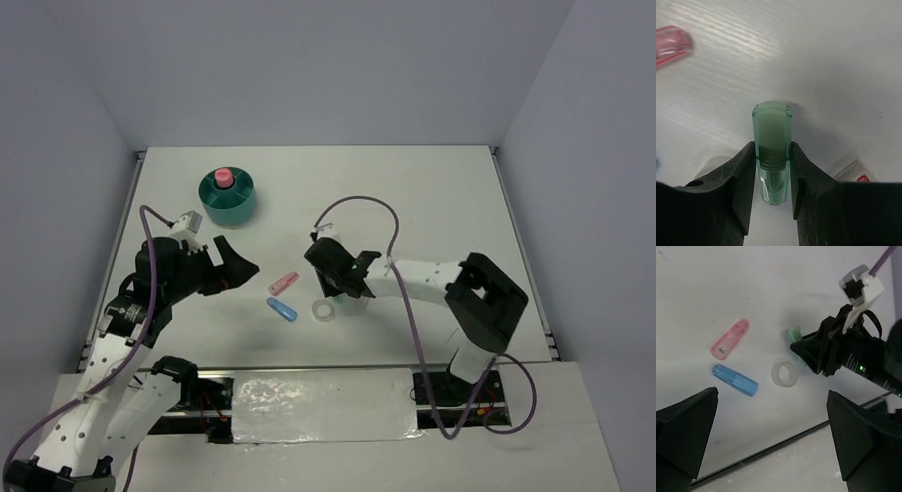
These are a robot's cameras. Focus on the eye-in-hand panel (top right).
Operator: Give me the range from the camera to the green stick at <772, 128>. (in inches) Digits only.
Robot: 5.4
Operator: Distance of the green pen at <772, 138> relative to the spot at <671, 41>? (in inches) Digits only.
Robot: 4.0
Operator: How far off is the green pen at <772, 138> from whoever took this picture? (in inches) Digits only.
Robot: 5.5
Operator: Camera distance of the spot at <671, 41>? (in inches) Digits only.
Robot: 5.7
